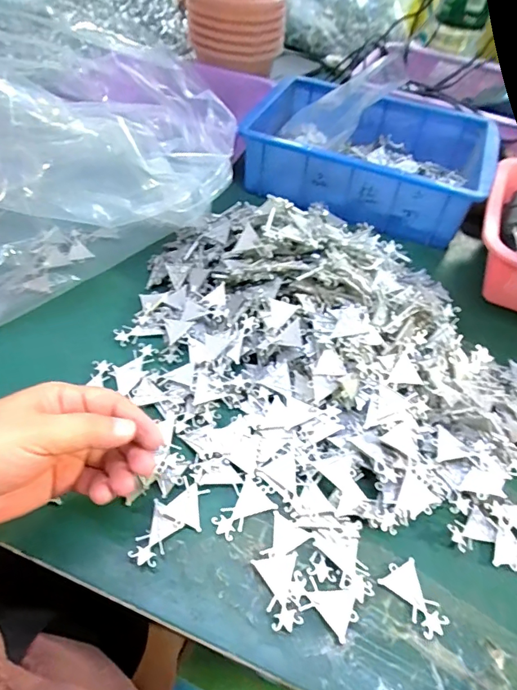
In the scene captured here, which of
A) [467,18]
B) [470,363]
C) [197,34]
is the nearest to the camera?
[470,363]

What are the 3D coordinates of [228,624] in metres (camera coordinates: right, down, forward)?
(-0.018, 0.175, 0.276)

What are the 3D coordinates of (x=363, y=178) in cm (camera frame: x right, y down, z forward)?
(12.3, -19.4, 51.9)

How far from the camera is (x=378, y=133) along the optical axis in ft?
2.14

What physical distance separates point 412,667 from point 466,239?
481mm

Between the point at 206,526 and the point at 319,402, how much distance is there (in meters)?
0.12

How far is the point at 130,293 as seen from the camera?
0.45 m

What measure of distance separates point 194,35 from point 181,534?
692 millimetres

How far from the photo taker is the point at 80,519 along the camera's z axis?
30.9 centimetres

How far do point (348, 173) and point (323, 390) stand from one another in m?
0.31

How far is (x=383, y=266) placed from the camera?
1.419 feet

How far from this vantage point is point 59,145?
0.35 m

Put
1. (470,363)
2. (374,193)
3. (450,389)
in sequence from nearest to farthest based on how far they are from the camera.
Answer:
(450,389), (470,363), (374,193)

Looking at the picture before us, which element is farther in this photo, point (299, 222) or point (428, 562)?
point (299, 222)

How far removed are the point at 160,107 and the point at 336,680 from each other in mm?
534

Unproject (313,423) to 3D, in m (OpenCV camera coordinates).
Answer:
(0.043, 0.061, 0.345)

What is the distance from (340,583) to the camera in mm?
287

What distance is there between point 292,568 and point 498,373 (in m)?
0.26

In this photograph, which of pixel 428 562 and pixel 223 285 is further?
pixel 223 285

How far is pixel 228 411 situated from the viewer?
373mm

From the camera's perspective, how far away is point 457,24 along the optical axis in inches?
34.10

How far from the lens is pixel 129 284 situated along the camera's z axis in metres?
0.46

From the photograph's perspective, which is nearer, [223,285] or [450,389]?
[450,389]
